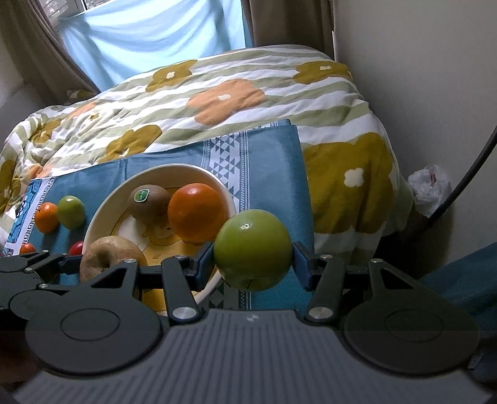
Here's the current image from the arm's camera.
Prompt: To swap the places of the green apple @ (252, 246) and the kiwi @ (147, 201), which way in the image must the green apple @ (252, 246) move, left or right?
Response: left

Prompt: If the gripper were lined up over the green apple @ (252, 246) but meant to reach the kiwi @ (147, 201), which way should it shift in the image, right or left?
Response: left

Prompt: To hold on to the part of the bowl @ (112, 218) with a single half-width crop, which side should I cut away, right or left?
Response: right

